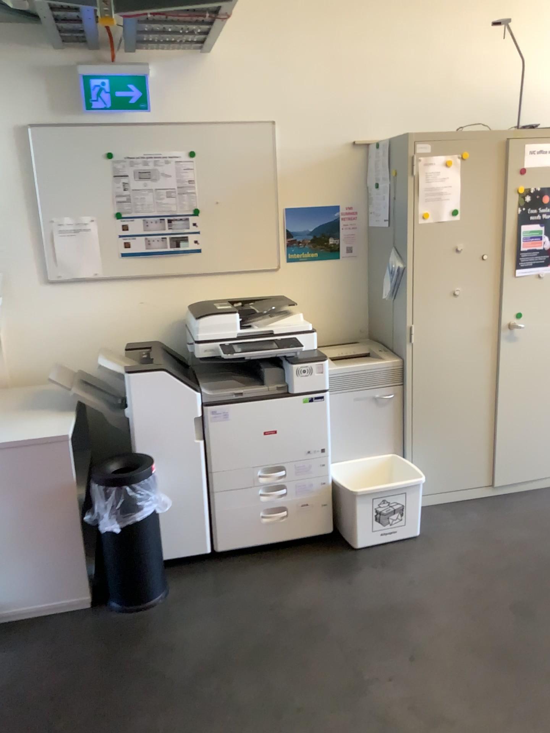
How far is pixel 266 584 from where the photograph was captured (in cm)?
263

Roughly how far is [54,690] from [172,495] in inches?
34.9

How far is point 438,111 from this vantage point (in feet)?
10.9

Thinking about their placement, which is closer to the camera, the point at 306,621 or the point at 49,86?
the point at 306,621

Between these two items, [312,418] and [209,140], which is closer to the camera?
[312,418]

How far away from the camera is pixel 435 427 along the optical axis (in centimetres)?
319

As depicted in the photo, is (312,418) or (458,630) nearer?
(458,630)

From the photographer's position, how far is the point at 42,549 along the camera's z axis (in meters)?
2.46

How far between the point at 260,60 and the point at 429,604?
2666 millimetres

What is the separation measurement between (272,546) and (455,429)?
1.15 m

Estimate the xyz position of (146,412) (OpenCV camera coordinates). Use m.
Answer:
(-0.55, 0.23, 2.63)

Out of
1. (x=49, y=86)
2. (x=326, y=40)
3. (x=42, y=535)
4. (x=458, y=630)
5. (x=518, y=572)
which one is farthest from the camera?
(x=326, y=40)

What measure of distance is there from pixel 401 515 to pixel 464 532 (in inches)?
13.3

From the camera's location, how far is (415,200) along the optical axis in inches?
112

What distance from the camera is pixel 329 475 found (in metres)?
2.90

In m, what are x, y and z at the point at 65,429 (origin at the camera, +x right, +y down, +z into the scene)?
(-0.84, 0.29, 2.46)

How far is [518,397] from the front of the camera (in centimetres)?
324

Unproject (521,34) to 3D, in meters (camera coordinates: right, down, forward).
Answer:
(1.36, -1.78, 3.33)

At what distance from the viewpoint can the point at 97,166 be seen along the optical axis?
2984 millimetres

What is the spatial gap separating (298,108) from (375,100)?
0.43 metres

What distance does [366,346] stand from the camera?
11.2 ft

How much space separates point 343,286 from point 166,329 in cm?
102

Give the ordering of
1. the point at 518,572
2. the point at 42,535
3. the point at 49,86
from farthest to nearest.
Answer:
the point at 49,86 → the point at 518,572 → the point at 42,535
